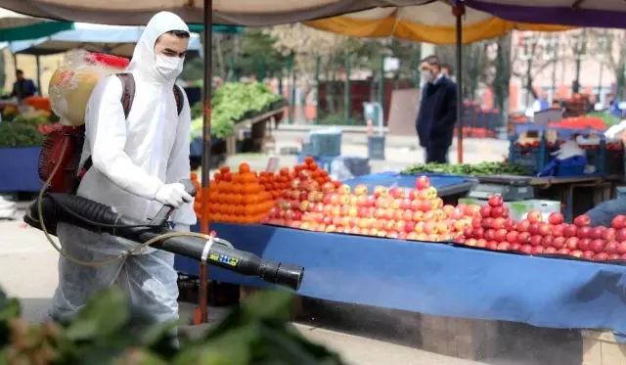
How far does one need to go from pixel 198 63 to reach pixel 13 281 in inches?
2512

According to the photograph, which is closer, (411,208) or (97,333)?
(97,333)

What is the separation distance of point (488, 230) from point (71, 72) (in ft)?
11.9

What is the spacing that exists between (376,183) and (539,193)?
2.24 m

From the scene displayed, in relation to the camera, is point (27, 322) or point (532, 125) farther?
point (532, 125)

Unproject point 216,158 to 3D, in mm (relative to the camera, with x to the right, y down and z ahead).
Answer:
(-1955, -496, 38687)

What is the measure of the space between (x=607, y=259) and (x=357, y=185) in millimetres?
4885

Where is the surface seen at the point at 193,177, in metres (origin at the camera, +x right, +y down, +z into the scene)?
(-0.92, -0.04, 14.60)

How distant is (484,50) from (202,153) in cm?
5435

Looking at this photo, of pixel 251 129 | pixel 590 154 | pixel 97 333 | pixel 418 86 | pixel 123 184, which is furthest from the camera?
pixel 418 86

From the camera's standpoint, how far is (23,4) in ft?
44.5

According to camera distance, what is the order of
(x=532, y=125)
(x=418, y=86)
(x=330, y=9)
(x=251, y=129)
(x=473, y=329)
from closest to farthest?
(x=473, y=329) < (x=330, y=9) < (x=532, y=125) < (x=251, y=129) < (x=418, y=86)

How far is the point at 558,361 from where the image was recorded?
1156cm

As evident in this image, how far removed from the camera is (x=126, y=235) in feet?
27.3

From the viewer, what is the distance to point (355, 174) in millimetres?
30984

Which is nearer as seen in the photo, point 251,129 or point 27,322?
point 27,322

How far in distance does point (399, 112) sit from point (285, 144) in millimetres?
4928

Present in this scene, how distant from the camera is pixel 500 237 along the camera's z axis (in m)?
11.9

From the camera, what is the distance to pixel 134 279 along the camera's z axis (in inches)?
365

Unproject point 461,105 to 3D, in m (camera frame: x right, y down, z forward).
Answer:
(1.71, -0.89, 22.00)

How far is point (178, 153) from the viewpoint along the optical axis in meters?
9.52

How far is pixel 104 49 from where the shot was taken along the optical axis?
4437cm

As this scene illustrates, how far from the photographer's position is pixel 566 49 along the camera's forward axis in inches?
3093
